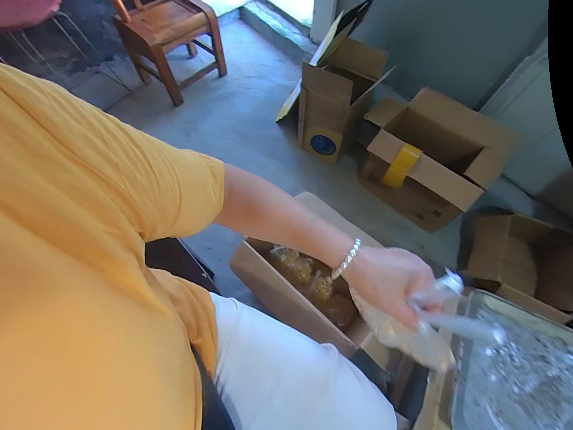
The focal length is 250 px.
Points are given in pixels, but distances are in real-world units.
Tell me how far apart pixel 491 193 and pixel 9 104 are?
125.1 centimetres

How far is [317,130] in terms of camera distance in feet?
3.57

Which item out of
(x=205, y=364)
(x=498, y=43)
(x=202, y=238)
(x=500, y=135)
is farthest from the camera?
(x=498, y=43)

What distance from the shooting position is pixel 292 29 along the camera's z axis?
58.73 inches

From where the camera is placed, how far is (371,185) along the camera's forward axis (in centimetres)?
108.7

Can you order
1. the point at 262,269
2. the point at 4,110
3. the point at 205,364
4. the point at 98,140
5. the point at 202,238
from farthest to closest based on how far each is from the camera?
1. the point at 202,238
2. the point at 262,269
3. the point at 205,364
4. the point at 98,140
5. the point at 4,110

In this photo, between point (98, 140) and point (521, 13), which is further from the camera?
point (521, 13)

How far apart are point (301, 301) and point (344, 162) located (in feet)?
2.47

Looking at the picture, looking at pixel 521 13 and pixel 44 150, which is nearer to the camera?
pixel 44 150

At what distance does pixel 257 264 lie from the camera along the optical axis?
619 millimetres

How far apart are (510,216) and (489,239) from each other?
0.10m

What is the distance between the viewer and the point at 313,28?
1257 mm

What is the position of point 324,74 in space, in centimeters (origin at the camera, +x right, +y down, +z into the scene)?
(13.4, -49.1, 85.6)

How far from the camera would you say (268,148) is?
125.0cm

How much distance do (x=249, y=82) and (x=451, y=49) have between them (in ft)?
3.34

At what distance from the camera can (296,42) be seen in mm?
1446

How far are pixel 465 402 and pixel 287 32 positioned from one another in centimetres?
181.7

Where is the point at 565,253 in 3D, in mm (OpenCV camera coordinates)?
(915, 124, 804)

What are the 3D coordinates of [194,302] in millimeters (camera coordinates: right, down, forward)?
(-137, 131, 366)

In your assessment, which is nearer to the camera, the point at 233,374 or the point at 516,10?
the point at 233,374

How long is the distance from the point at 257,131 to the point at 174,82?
1.951 feet

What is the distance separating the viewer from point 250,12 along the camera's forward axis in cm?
175.2

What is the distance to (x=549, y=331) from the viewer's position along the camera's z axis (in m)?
0.41
